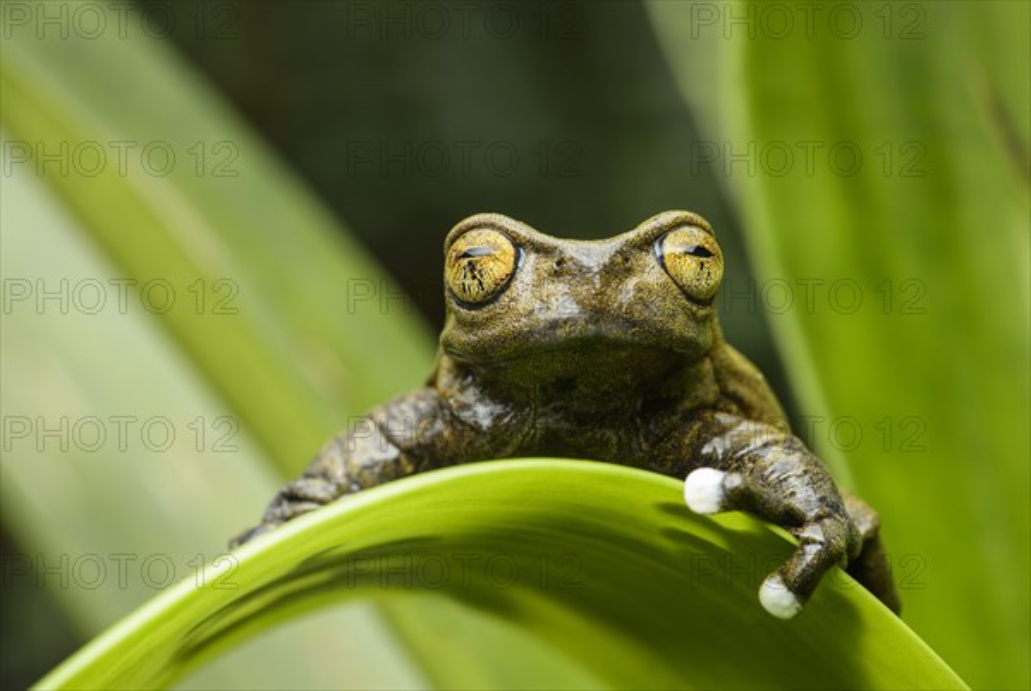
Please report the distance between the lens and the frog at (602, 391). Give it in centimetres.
15.8

